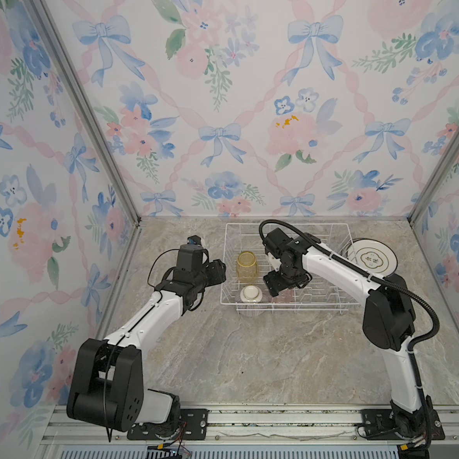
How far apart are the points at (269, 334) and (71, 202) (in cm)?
71.2
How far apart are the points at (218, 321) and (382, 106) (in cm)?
86.1
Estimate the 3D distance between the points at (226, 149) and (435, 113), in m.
0.69
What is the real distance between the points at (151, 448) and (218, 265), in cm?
48.4
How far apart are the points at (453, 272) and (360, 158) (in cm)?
52.1
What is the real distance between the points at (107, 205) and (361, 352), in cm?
100.0
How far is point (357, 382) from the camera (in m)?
0.82
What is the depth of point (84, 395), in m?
0.43
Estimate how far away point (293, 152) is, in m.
1.03
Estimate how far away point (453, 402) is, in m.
0.80
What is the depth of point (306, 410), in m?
0.79
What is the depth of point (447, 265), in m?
1.05
